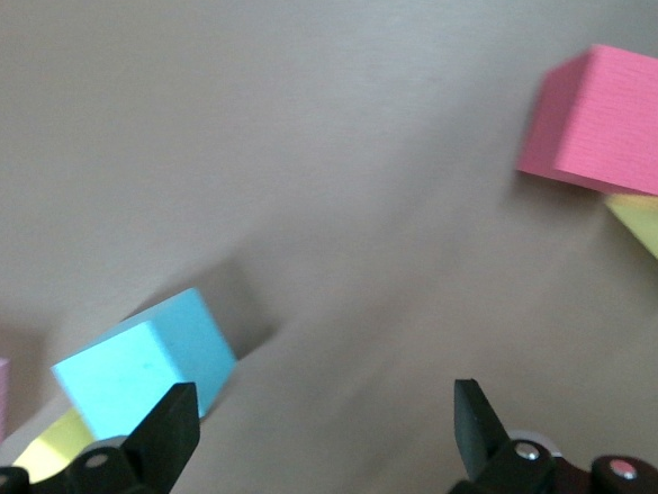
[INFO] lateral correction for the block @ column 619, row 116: right
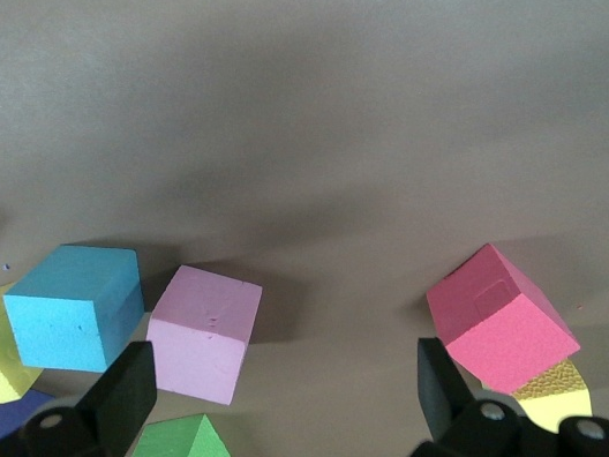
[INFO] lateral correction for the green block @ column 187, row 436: left
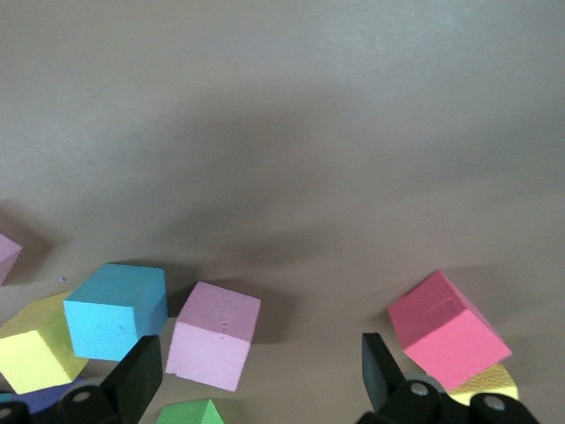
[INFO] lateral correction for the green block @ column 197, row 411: left
